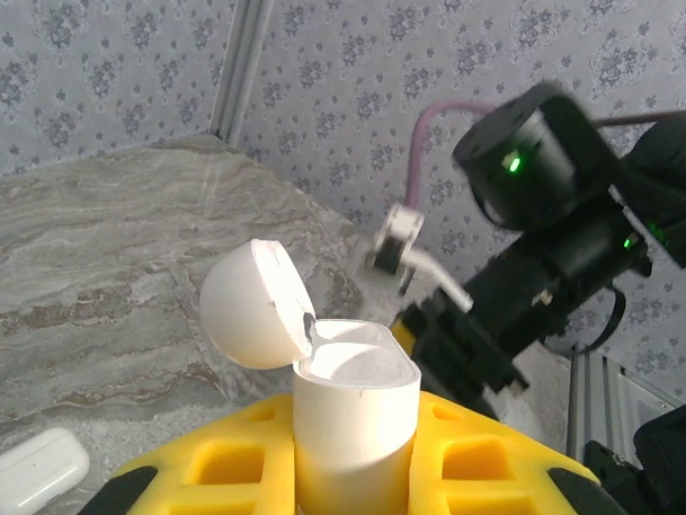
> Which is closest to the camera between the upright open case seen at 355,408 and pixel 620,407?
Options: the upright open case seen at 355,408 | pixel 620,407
the upright open case seen at 355,408
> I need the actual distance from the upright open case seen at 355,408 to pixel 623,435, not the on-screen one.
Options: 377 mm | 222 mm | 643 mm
643 mm
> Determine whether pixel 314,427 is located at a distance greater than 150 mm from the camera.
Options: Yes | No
No
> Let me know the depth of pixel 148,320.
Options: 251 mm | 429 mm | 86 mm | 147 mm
429 mm
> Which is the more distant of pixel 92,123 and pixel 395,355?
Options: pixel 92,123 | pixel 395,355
pixel 92,123
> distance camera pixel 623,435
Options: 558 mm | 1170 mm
558 mm
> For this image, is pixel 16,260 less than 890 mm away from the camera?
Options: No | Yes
Yes
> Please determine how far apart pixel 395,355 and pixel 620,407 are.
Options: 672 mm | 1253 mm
672 mm
